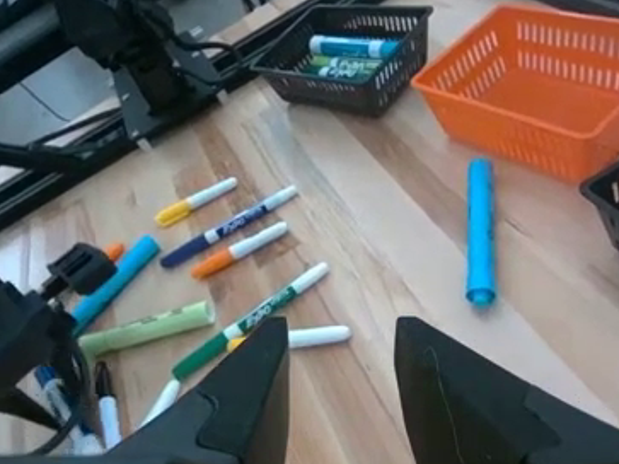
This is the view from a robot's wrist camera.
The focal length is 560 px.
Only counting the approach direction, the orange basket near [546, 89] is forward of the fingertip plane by 36.1 cm.
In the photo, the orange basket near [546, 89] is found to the right of the gripper.
